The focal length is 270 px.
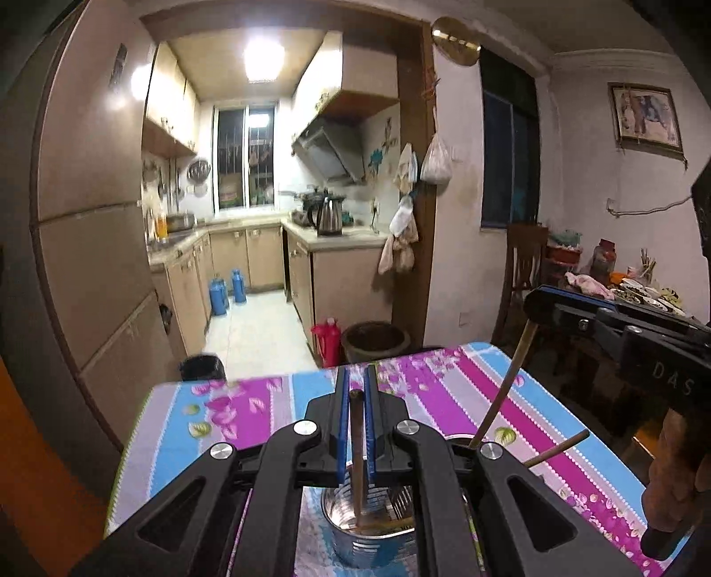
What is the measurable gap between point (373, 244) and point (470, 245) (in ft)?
1.873

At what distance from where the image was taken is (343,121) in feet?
5.864

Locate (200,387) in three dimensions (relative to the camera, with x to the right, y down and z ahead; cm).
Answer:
(-29.7, 16.4, 44.7)

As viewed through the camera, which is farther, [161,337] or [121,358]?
[161,337]

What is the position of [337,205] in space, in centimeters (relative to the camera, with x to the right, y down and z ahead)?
(-10.0, -58.2, 156.7)

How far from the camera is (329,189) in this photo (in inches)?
102.39

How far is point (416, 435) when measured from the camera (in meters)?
0.074

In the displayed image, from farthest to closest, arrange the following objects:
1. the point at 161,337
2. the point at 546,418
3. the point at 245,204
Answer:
the point at 245,204, the point at 161,337, the point at 546,418

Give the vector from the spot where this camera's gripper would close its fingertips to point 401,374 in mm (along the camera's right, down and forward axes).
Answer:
(92, 107, 384)

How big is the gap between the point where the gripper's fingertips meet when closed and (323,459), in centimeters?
6.2

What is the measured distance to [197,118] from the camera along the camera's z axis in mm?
2133

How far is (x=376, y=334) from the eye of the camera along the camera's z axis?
1657 mm

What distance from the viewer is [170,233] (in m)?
2.241

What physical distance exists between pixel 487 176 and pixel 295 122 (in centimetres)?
208.7

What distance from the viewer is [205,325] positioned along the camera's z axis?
2.004 m

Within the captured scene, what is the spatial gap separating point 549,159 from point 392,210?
145.7cm

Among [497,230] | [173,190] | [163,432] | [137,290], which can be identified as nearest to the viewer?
[163,432]

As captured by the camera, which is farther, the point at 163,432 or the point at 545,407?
the point at 545,407

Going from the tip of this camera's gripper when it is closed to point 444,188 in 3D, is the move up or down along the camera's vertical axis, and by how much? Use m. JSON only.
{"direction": "up", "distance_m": 0.618}

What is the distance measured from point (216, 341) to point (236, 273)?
91.8cm

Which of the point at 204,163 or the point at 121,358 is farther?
the point at 204,163

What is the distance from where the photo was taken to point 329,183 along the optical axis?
8.480 ft

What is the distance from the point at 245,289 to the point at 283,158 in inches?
63.98

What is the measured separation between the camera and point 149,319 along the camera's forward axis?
0.800 meters

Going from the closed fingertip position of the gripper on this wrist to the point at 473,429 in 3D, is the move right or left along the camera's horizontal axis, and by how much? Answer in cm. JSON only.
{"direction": "right", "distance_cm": 19.0}

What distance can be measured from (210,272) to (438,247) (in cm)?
213.5

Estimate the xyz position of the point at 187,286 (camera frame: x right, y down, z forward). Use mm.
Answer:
(-1108, -107, 1569)
